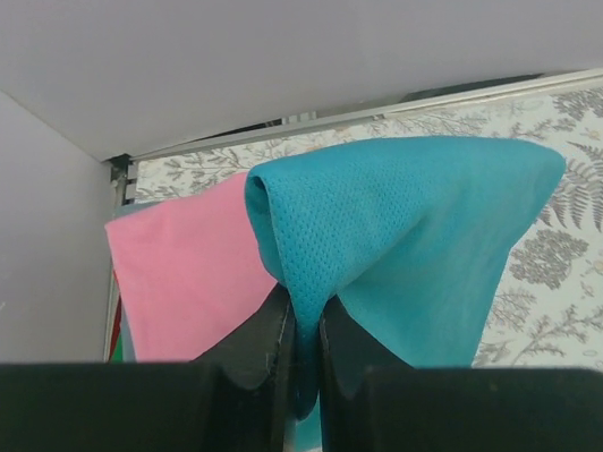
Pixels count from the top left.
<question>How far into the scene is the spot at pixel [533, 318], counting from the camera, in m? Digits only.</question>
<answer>0.406</answer>
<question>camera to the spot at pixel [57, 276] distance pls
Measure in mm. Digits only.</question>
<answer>492</answer>
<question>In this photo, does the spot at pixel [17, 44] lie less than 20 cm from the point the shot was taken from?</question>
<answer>no</answer>
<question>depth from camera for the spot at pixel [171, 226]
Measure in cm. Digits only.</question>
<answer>38.8</answer>
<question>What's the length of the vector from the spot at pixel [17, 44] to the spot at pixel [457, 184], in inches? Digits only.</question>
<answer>17.0</answer>
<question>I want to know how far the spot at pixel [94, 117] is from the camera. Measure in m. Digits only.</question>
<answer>0.522</answer>
